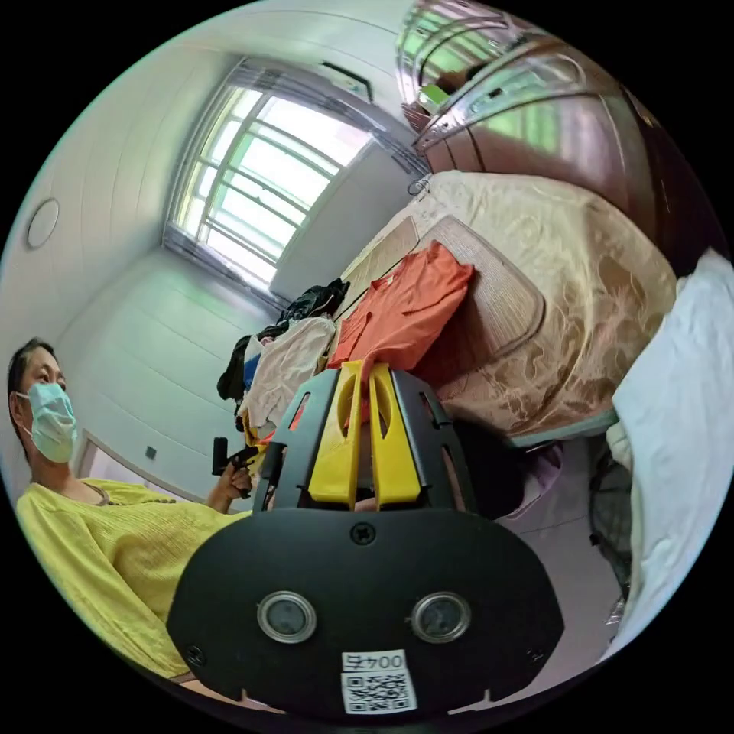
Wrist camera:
### Which has the larger distance to the camera, the point at x=505, y=407 or the point at x=204, y=316?
The point at x=204, y=316

### How long would a straight line from the point at x=226, y=295 to the point at x=204, y=316 be?
Roughly 0.532 m

### How far away from the viewer does the point at x=527, y=269 sit?
Roughly 0.307 m

### Are the camera and the point at x=220, y=215 separated by more than 1 m? Write 1 for yes and 0 for no.
1

### Quick one: the point at x=482, y=426 nearer the lens than the point at x=226, y=295? Write 1 for yes and 0 for no.
1

### What's the range from the camera to the point at x=509, y=438?
Roughly 0.336 m

### Find the distance between the point at x=220, y=215 and the point at x=482, y=426.
Roughly 3.700 m

### How long would a straight line from the point at x=509, y=438 to the point at x=505, y=407 be?
Roughly 0.088 m

